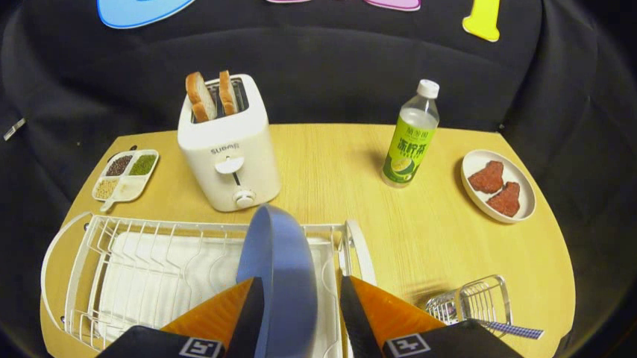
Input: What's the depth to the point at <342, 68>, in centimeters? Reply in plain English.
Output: From the lens, the point at <342, 68> is about 48.8 centimeters away.
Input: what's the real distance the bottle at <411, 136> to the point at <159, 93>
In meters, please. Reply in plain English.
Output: The Euclidean distance from the bottle at <411, 136> to the point at <159, 93> measures 0.534 meters.
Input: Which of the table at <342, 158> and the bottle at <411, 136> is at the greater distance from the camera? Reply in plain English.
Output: Of the table at <342, 158> and the bottle at <411, 136>, the one with the larger depth is the table.
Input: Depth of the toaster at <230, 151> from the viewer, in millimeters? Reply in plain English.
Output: In camera coordinates, the toaster at <230, 151> has a depth of 271 millimeters.
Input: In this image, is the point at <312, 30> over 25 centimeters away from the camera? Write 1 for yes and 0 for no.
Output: 1
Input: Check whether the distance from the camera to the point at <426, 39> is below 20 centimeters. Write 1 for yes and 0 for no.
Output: 0
